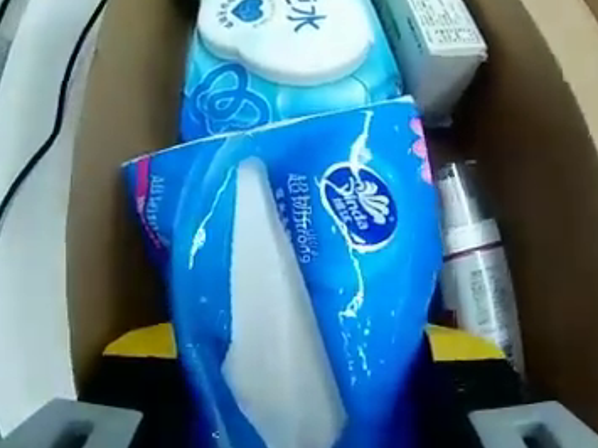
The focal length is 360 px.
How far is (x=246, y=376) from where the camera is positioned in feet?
0.26

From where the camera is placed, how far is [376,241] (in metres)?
0.08

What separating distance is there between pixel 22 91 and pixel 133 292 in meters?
0.21

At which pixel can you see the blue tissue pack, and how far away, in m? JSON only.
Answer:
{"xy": [293, 297], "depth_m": 0.081}

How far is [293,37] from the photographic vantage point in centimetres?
12.1

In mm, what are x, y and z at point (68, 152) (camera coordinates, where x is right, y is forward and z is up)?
(-140, 180, 39)

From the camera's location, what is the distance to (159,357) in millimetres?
86

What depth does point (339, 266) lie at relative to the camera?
0.08 m

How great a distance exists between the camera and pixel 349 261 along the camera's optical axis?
0.08 m

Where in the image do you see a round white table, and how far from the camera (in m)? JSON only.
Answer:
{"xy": [32, 211], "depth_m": 0.172}

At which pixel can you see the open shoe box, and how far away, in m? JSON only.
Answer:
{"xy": [571, 145], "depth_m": 0.092}

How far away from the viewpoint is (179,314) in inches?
3.31

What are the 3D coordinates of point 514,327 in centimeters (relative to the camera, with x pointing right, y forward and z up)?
(8.9, 12.5, -4.7)

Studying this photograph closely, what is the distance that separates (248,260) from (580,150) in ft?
0.36

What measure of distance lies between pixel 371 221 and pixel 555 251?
0.281ft

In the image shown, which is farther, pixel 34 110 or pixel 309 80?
pixel 34 110

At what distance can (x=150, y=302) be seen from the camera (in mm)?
120

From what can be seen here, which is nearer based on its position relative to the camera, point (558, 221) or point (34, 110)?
point (558, 221)

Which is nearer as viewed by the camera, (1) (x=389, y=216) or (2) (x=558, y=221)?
(1) (x=389, y=216)
